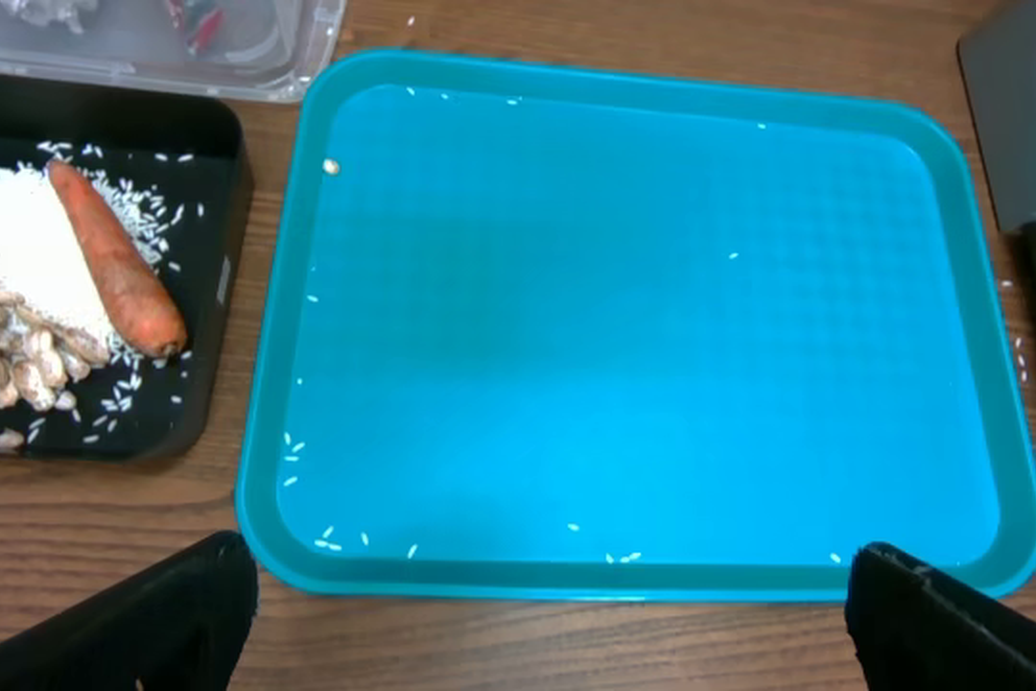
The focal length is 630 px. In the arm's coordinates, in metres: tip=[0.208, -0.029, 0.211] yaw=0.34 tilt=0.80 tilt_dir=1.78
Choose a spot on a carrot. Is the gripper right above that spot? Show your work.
Carrot: at (144, 317)
Going straight down, the gripper lands at: (489, 563)
Offset right in the image ≈ -0.170 m
Offset up in the image ≈ 0.108 m
Image right, in the arm's axes = (cos(yaw), sin(yaw)) = (cos(0.34), sin(0.34)) = (0.943, 0.333)
Image up, in the arm's axes = (-sin(yaw), cos(yaw)) = (-0.333, 0.943)
Move = offset right × image right + offset up × image up = -0.170 × (0.943, 0.333) + 0.108 × (-0.333, 0.943) = (-0.196, 0.045) m
Target = tip + move = (0.208, -0.029) + (-0.196, 0.045) = (0.012, 0.016) m
Distance to move = √((-0.196)² + 0.045²) = 0.201 m
Lined up (within 0.02 m)? 0.201 ≥ 0.02, so no
